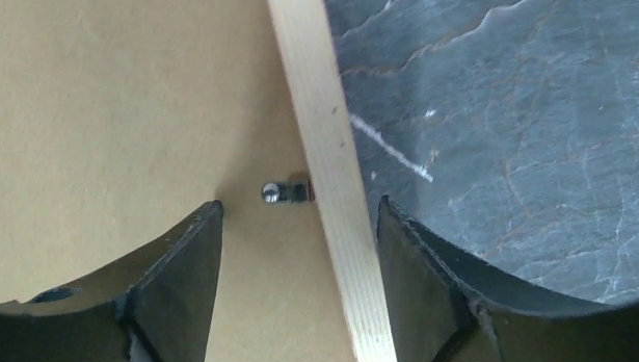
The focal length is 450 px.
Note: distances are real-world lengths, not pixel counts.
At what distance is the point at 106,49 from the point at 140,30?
0.013 metres

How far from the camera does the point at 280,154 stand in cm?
15.3

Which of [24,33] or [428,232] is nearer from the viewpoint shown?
[428,232]

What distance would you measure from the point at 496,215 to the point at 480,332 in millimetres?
111

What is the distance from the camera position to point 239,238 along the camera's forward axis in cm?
16.3

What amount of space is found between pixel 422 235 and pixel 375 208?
55mm

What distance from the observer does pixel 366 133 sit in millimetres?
157

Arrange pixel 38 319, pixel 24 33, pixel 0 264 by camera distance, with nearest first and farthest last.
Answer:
pixel 38 319 → pixel 24 33 → pixel 0 264

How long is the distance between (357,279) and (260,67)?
0.079 meters

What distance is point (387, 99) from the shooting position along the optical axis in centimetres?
15.3

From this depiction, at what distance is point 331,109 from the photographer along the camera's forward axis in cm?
14.1

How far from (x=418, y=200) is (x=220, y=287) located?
7.9cm

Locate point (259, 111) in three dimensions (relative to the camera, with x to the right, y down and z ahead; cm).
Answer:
(-2.0, -2.3, 14.8)

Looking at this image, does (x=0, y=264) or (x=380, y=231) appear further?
(x=0, y=264)

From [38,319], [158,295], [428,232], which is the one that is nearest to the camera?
[38,319]

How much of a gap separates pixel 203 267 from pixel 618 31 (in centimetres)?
15.2

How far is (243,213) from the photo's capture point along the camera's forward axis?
160 millimetres

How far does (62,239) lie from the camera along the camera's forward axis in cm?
15.9

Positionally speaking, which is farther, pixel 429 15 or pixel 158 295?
pixel 429 15

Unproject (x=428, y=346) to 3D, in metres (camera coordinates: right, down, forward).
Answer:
(0.022, 0.033, 0.091)

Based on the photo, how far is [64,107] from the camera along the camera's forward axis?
14.4cm

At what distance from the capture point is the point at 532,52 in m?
0.150

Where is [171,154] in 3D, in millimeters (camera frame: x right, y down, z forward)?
(-50, -9, 151)
